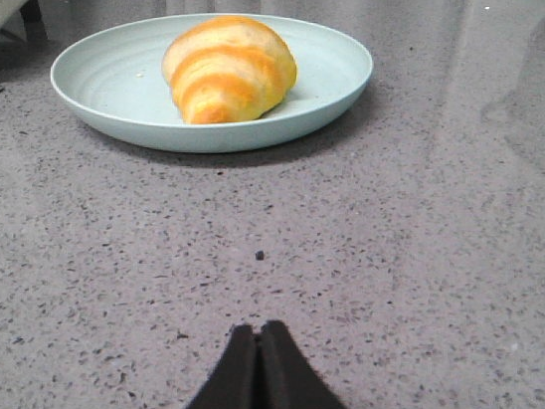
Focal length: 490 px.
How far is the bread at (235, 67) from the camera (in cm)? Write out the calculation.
Real size ≈ 7.7 cm
Edges: (171, 92), (288, 48)
Size in the image = √((288 − 171)² + (92 − 48)²) = 125 px
Depth = focal length × real size / size in the image = 490 × 7.7 / 125 = 30.2 cm
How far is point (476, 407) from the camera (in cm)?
14.8
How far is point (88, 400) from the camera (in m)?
0.150
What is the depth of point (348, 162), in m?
0.263
